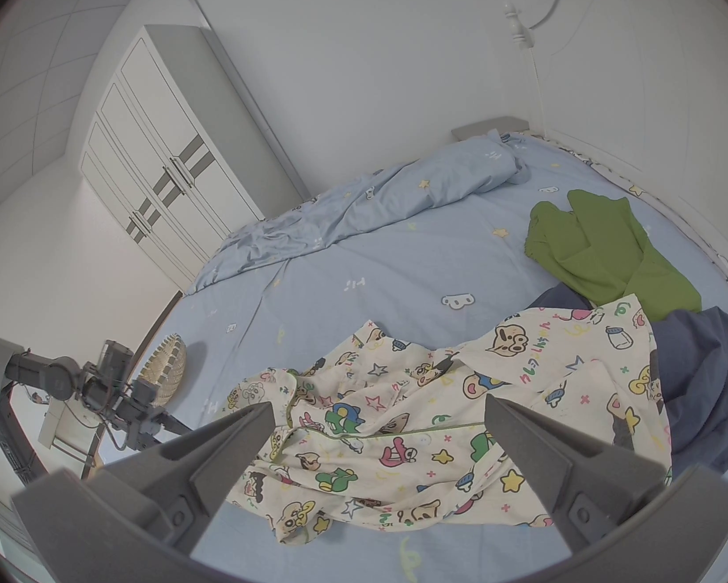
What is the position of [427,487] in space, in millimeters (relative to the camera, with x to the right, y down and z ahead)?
(65, 206, 189)

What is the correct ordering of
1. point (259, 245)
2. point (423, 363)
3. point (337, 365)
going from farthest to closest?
point (259, 245)
point (337, 365)
point (423, 363)

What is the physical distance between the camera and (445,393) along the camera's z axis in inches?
8.87

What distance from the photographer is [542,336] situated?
200 millimetres

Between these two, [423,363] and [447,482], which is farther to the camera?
[423,363]

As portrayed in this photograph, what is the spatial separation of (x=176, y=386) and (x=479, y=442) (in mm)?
710

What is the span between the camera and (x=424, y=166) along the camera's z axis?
648 millimetres

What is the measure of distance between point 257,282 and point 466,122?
1.50m

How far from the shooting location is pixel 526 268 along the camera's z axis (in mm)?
330

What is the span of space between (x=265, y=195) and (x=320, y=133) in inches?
22.34

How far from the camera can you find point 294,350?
1.444ft

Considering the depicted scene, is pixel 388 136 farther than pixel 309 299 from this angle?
Yes

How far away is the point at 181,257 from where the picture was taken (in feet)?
5.47

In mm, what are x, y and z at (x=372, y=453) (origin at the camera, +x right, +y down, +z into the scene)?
(9, 196, 242)

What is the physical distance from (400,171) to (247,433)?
2.654ft

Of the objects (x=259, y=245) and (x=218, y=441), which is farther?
(x=259, y=245)

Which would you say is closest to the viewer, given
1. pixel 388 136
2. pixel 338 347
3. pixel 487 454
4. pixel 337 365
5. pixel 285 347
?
pixel 487 454

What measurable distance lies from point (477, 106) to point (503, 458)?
168.7cm

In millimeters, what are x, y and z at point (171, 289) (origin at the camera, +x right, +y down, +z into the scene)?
(-2936, -26, 2880)

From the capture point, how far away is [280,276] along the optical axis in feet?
2.30

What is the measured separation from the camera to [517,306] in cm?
29.7

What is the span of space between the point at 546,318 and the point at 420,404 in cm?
17.2

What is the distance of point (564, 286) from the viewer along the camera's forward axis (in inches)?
9.68
